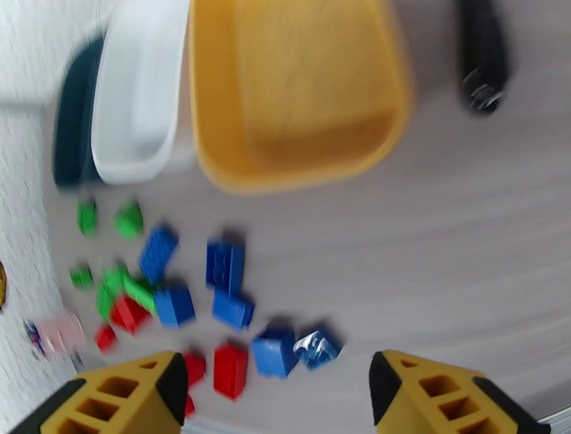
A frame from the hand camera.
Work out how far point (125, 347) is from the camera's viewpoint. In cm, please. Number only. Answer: 42.9
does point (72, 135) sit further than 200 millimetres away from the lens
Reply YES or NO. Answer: YES
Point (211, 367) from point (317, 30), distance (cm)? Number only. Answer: 38.9
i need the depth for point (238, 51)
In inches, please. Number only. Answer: 10.5
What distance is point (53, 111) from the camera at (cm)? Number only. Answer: 52.1
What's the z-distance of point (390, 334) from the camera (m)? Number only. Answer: 0.235
